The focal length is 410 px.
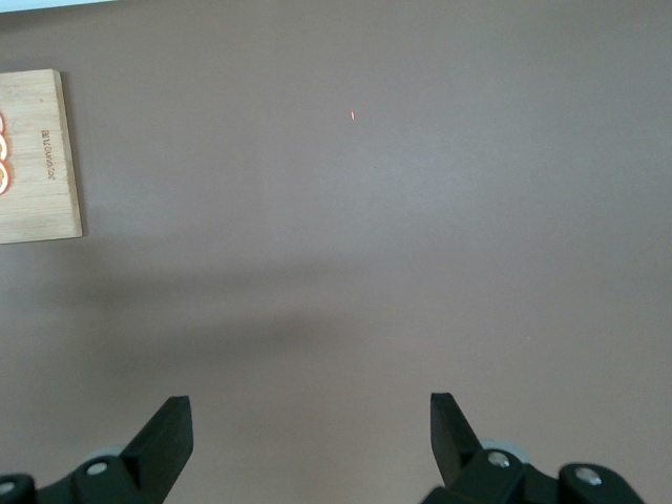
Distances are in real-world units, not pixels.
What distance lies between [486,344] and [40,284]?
2.216 feet

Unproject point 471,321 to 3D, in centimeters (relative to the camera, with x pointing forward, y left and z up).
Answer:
(59.6, -19.6, -10.0)

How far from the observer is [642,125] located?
56.4 centimetres

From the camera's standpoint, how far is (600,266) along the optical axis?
0.583 m

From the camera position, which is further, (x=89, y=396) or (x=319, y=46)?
(x=89, y=396)

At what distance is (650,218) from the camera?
57.5cm

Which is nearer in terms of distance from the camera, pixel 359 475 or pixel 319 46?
pixel 319 46

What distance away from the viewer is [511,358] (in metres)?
0.599

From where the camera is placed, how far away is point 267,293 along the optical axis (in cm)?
60.0

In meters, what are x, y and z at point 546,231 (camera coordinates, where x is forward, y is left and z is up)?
(0.581, -0.299, 0.032)

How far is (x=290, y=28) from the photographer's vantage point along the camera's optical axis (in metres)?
0.567

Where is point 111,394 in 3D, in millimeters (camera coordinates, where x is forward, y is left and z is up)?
(621, 349, -217)

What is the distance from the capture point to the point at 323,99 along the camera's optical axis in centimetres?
57.4

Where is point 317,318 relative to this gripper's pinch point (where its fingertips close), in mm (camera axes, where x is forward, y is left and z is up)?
(438, 20, -36)

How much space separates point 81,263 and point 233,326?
247 mm

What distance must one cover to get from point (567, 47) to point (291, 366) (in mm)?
601

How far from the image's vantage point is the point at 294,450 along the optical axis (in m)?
0.621

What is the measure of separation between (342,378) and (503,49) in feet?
1.717

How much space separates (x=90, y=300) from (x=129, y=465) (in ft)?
1.927

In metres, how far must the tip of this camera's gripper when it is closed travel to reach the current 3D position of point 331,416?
0.488

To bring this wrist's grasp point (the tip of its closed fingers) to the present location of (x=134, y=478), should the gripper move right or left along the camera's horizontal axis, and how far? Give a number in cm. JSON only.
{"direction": "left", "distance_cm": 4.6}

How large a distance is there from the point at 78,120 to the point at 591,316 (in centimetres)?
80.3

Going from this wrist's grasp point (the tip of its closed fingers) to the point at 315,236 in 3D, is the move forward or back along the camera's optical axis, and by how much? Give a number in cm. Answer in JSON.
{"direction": "forward", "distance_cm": 42.7}

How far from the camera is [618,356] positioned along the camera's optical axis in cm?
59.4
